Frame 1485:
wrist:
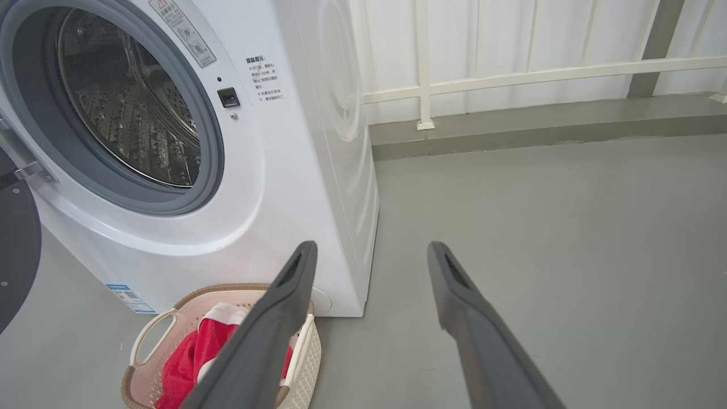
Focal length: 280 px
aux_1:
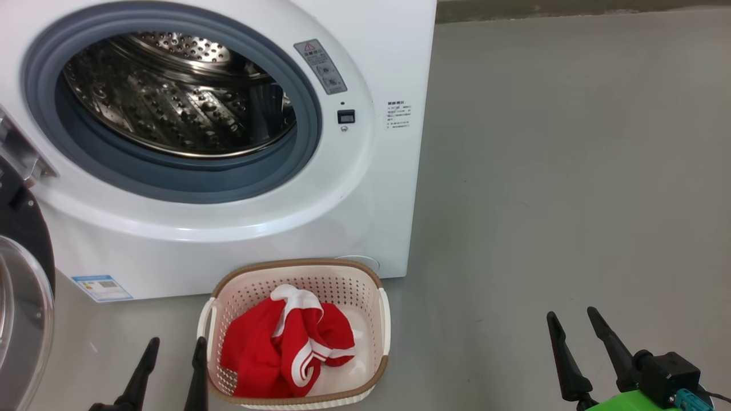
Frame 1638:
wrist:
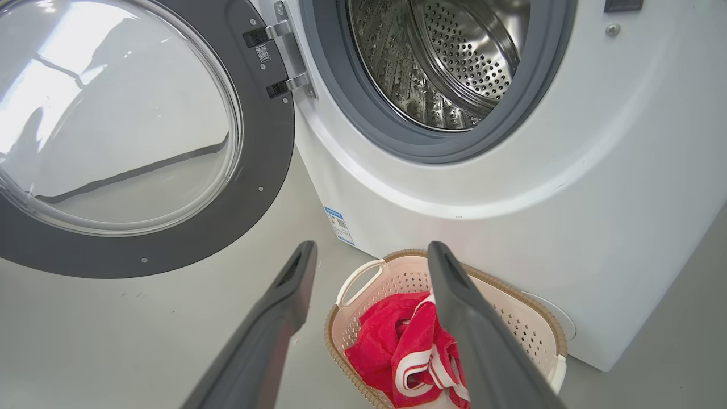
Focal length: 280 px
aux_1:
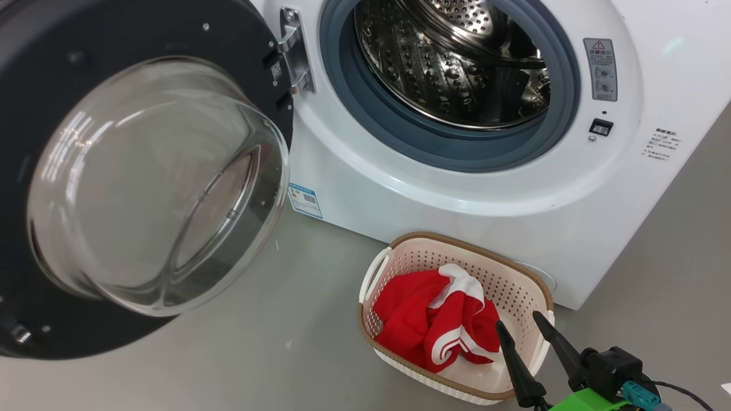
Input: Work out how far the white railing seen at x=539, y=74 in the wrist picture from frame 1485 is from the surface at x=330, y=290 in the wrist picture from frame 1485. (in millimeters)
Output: 1202 millimetres.
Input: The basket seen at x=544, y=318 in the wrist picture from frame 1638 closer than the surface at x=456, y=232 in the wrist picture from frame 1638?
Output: Yes.
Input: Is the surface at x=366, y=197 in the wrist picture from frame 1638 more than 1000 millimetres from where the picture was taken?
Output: No.
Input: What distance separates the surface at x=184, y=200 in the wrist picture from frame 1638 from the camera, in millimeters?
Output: 450 millimetres.
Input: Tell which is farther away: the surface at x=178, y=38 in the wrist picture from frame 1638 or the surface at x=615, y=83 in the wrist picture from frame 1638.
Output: The surface at x=178, y=38 in the wrist picture from frame 1638.
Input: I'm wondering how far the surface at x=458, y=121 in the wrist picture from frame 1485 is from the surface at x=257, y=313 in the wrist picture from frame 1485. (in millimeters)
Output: 1398 millimetres.
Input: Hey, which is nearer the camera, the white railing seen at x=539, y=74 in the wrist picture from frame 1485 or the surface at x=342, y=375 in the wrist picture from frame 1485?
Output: The surface at x=342, y=375 in the wrist picture from frame 1485.
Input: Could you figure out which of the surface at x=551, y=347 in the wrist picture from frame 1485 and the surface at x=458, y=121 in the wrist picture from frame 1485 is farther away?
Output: The surface at x=458, y=121 in the wrist picture from frame 1485.
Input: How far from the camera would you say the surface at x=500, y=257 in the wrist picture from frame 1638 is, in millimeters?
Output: 398 millimetres.
